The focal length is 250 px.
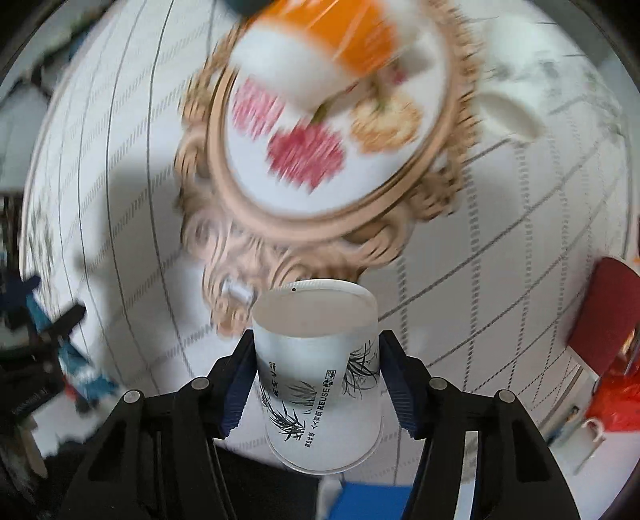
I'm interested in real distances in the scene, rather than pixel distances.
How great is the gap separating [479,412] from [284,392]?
7.3 centimetres

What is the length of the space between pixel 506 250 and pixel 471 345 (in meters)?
0.083

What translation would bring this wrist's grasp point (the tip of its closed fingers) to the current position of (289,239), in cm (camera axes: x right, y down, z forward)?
(-2.0, -5.9, 3.6)

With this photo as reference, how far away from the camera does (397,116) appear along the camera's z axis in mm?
141

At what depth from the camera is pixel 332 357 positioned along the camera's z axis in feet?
0.272

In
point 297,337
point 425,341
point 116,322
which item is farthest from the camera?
point 116,322

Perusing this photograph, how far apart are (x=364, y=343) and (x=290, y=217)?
0.104 m

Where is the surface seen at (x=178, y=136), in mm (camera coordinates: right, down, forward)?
(-113, -111, 155)

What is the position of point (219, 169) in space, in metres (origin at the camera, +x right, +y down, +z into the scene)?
(-0.072, -0.075, 0.158)

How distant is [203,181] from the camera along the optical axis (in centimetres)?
16.1

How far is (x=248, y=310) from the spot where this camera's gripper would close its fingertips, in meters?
0.071

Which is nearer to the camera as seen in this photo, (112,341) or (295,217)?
(295,217)

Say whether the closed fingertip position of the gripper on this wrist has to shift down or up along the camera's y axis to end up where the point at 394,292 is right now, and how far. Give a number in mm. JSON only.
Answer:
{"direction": "up", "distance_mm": 23}

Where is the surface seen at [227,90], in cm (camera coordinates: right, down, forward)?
(-7.1, -14.4, 14.5)

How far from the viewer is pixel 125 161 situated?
0.161m

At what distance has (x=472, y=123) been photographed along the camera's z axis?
136mm

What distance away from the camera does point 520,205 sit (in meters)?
0.144

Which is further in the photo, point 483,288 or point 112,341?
point 112,341

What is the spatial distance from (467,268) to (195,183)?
0.215 metres

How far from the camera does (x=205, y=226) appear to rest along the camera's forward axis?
0.167 m

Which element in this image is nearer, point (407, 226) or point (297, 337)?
point (297, 337)

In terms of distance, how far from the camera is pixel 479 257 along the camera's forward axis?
0.156m

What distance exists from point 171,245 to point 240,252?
63 mm

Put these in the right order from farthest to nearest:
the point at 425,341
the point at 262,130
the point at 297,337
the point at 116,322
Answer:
the point at 116,322 → the point at 425,341 → the point at 262,130 → the point at 297,337

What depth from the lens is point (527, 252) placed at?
0.151m

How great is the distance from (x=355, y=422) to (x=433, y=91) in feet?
0.719

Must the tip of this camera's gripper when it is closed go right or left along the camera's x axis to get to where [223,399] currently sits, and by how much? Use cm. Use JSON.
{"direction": "left", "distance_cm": 3.1}
